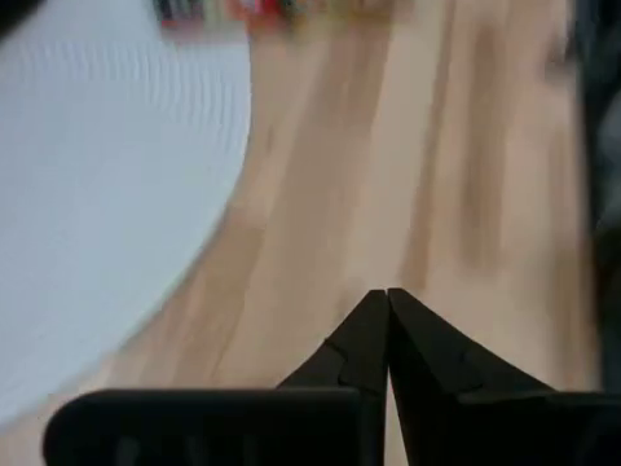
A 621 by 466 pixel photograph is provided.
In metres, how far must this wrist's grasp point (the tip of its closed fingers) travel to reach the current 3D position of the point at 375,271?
0.120

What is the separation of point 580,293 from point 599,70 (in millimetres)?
167

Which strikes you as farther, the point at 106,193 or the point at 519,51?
the point at 519,51

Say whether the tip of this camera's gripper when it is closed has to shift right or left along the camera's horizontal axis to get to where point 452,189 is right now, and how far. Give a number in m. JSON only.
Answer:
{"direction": "right", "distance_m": 0.065}

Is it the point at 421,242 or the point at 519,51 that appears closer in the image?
the point at 421,242

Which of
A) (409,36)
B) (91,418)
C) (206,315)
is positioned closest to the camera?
(91,418)

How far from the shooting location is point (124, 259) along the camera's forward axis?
0.689ft

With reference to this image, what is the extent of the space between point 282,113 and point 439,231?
0.114m

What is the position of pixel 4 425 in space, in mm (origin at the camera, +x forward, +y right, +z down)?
(180, -123, 78)

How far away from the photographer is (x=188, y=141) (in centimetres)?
23.3

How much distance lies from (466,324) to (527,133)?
0.134 meters

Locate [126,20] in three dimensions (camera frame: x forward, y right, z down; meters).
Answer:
(0.254, -0.106, -0.124)

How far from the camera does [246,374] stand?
199 millimetres

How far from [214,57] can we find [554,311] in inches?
9.71

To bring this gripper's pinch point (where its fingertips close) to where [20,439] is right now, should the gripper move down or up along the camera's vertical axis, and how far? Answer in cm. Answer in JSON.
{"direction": "down", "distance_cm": 6.3}

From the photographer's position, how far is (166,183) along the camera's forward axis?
0.224 m

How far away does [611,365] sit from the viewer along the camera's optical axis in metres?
0.208

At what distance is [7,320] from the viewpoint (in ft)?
0.638

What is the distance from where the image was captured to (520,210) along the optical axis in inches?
9.64

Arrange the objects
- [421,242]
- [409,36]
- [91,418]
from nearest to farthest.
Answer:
[91,418], [421,242], [409,36]

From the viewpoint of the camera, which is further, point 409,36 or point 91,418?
point 409,36

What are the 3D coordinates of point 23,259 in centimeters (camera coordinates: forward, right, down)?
(20.5, -13.1, 1.2)

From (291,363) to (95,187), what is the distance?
13.1cm

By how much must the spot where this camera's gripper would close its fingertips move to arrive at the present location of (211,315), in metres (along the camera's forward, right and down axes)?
(0.100, -0.068, 0.020)

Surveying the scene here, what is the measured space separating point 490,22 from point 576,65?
7.1cm

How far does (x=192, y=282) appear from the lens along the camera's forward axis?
8.38 inches

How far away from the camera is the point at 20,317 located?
0.641 feet
